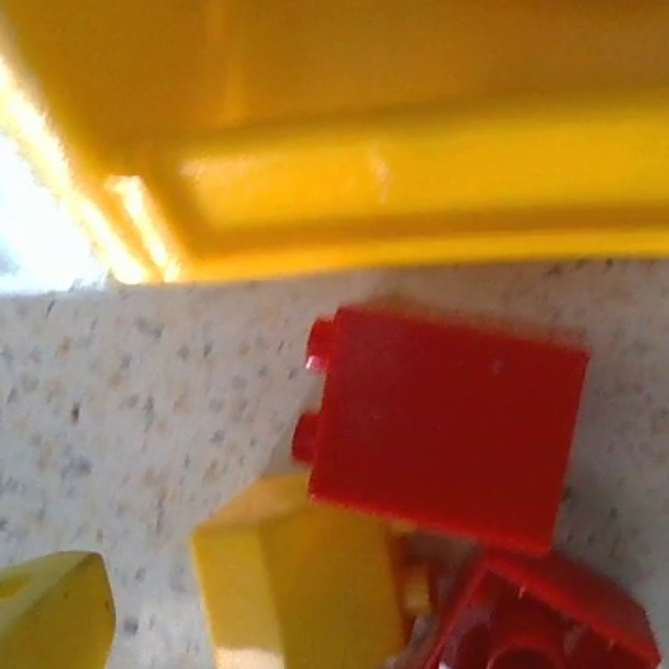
Query: If you covered the right half of this photo with your hand, would most of the yellow bin seen at (494, 170) still be visible?
Options: yes | no
Result: no
Query: If a detector's box slid from the red brick seen at (441, 425) onto the yellow brick seen at (298, 593) by mistake, did it slide right or left?
Options: left | right
Result: left
Query: Would a robot that believes the yellow brick seen at (298, 593) is further right than the red brick seen at (441, 425) in this view be mistaken?
Options: yes | no
Result: yes
Query: Discarding the one that sits higher in the picture, which of the yellow brick seen at (298, 593) or the red brick seen at (441, 425) is kept?
Options: the red brick | the yellow brick
Result: the yellow brick
